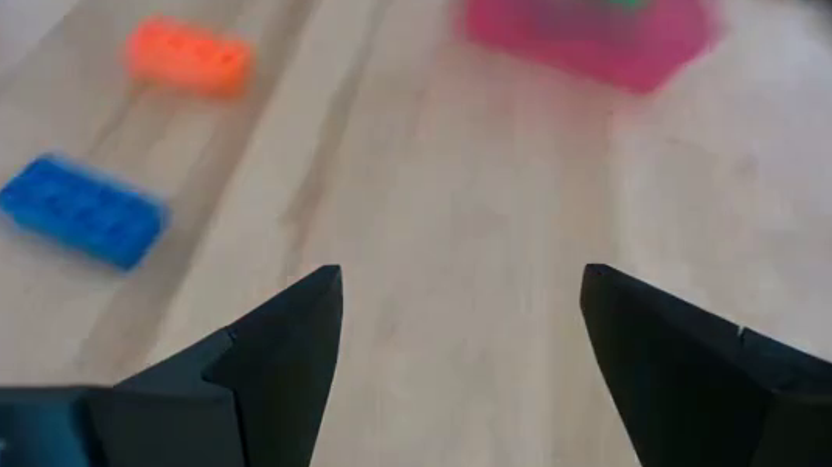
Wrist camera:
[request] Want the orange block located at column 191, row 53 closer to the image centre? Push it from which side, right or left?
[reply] Left.
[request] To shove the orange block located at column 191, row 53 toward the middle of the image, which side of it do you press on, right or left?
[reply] Left.
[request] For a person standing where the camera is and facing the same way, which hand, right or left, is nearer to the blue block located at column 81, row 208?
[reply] Left.
